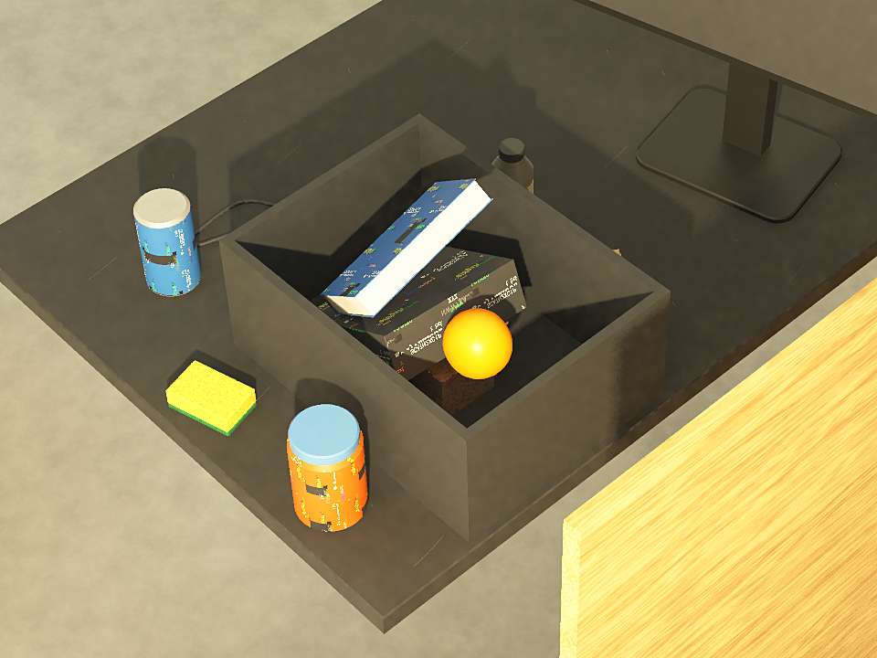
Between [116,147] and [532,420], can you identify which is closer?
[532,420]

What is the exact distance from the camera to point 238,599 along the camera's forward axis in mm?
3242

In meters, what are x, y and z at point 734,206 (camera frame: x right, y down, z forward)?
(0.362, -0.150, 2.555)

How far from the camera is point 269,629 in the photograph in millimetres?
3203

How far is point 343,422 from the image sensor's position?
2.176 metres

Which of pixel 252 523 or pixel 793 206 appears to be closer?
pixel 793 206

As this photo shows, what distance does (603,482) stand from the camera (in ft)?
11.084

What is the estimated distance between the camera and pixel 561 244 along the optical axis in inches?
91.64

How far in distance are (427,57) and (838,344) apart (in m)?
1.057

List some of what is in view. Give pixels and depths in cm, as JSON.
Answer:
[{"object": "can", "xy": [167, 241], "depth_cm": 241.0}, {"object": "sponge", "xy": [211, 397], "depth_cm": 233.5}]

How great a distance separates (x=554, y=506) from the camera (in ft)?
10.986

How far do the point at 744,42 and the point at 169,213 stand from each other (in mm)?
711

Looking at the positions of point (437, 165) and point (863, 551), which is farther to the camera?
point (437, 165)

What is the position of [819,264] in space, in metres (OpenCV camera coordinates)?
(0.455, -0.077, 2.489)

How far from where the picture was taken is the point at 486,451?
2139 mm

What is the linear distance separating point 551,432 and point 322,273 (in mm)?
391

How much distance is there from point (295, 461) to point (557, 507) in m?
1.237

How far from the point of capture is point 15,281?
98.71 inches
